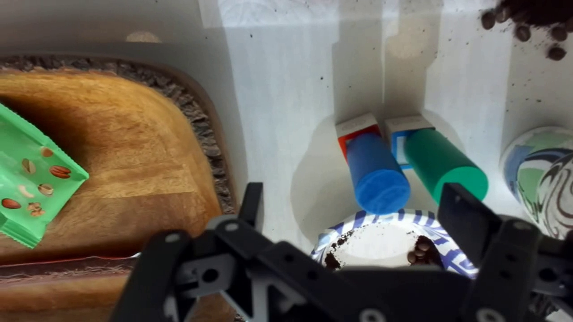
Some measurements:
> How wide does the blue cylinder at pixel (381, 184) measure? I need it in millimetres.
28
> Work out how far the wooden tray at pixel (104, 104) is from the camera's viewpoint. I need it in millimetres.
243
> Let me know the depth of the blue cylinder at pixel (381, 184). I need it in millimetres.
177
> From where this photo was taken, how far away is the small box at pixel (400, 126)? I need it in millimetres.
232
